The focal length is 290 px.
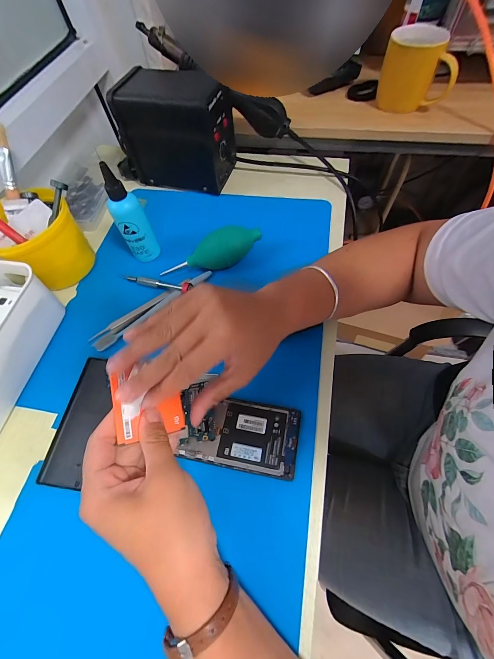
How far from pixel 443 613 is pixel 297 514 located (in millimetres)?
267

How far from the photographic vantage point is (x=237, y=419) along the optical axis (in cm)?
30.8

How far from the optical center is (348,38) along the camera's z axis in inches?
19.65

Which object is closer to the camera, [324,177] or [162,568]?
[162,568]

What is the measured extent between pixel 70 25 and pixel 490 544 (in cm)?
89.7

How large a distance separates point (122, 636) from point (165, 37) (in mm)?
727

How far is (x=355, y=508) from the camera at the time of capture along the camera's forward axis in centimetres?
41.8

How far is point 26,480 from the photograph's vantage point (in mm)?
299

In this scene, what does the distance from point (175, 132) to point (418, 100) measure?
16.53 inches

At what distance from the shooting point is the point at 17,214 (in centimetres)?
37.6

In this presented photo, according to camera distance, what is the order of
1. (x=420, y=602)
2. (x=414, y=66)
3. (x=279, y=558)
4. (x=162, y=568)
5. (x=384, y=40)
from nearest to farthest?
(x=162, y=568) < (x=279, y=558) < (x=420, y=602) < (x=414, y=66) < (x=384, y=40)

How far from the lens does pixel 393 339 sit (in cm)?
102.6

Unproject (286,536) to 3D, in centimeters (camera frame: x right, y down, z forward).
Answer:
(3.6, 18.8, 26.3)

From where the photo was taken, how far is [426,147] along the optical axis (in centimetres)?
49.3

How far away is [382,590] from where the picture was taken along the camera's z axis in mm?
375

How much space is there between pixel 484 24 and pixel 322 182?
33.5cm

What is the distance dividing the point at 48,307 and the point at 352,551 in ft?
1.679

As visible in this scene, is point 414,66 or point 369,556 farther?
point 414,66

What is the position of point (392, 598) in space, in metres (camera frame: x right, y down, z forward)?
(0.188, 0.346, 0.371)

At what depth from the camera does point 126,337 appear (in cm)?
24.5

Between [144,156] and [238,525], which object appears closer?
[238,525]

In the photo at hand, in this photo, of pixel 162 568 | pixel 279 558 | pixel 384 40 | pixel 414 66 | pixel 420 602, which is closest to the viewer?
pixel 162 568

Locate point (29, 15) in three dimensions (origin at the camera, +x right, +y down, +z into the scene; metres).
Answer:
(-0.382, -0.551, 0.507)
